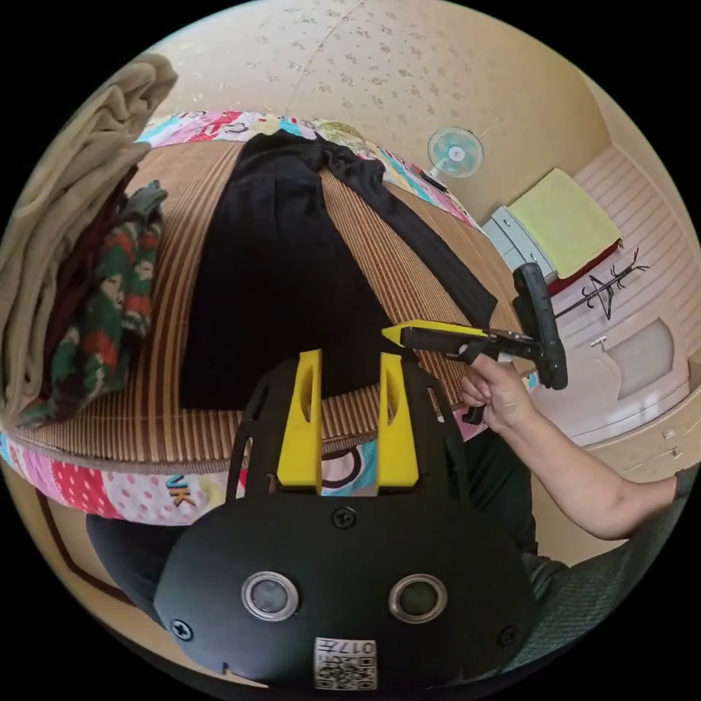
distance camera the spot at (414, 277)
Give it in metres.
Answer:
0.43 meters
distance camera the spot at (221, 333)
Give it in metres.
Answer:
0.20 meters
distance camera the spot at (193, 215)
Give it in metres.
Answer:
0.23 meters
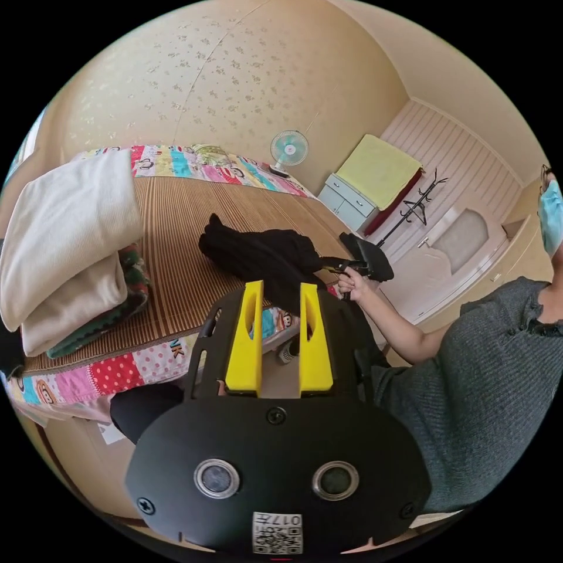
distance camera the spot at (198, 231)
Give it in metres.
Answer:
0.54 meters
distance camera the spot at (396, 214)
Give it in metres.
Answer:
2.05 meters
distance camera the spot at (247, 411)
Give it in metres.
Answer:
0.05 meters
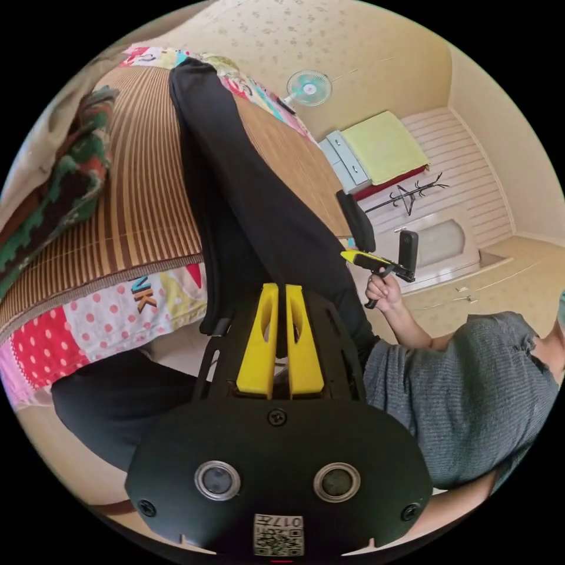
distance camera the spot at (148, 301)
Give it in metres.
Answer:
0.15 meters
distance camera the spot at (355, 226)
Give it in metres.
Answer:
0.92 meters
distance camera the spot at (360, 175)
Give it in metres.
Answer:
1.79 meters
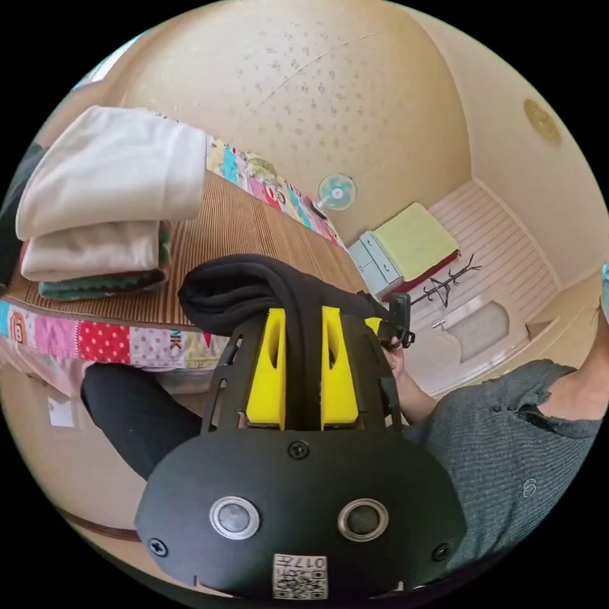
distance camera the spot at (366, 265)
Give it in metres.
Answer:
2.57 meters
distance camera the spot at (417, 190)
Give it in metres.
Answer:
2.06 meters
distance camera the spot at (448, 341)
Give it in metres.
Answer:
2.12 meters
